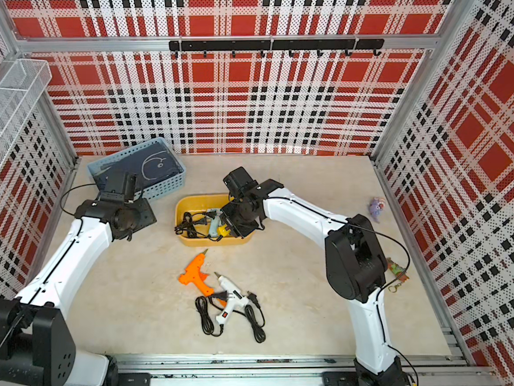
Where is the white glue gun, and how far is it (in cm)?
(236, 298), 87.0 cm
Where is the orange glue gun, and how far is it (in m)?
(192, 274), 0.926 m
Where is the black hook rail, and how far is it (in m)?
(347, 44), 0.897 m
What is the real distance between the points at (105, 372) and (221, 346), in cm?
29.8
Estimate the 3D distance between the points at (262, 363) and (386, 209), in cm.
63.8
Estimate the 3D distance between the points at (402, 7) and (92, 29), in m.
0.84
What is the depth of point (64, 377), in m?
0.46
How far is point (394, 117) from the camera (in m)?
1.12
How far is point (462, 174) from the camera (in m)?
0.87
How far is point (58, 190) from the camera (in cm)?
120.3
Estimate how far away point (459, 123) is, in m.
0.87
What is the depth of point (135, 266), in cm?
95.2
